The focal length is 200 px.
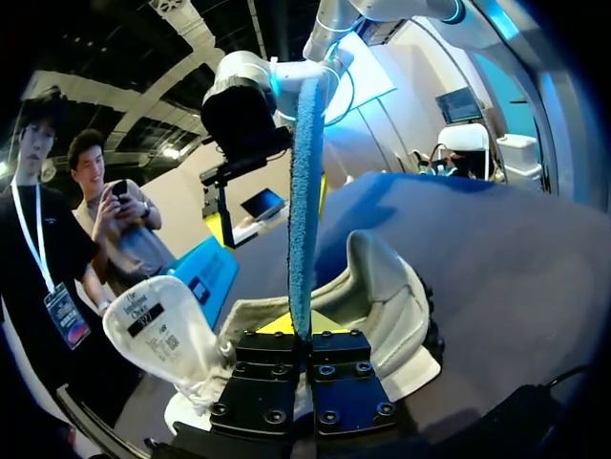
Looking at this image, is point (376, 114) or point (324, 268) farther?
point (376, 114)

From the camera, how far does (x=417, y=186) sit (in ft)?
1.47

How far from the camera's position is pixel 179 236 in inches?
82.15

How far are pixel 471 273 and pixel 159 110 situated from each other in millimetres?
5387

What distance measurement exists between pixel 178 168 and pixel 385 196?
8.578ft

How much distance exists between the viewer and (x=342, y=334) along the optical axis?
82 mm

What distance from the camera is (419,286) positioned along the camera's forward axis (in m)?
0.11

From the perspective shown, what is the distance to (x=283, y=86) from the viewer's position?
0.27 meters

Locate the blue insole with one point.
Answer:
(303, 190)

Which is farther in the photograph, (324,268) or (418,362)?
(324,268)

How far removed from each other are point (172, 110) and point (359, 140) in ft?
14.04

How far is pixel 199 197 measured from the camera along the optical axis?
7.505 feet

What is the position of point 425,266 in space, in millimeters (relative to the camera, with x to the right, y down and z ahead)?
(154, 41, 222)

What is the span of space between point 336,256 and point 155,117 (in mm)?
5243

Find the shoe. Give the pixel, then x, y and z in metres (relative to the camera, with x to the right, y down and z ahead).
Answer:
(391, 287), at (0.051, 0.031, 0.107)

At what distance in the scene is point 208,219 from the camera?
0.18 meters

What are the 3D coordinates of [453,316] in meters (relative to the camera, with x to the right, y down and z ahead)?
(0.140, 0.078, 0.139)

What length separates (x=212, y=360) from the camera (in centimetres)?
12.4

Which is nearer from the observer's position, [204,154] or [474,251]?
[474,251]
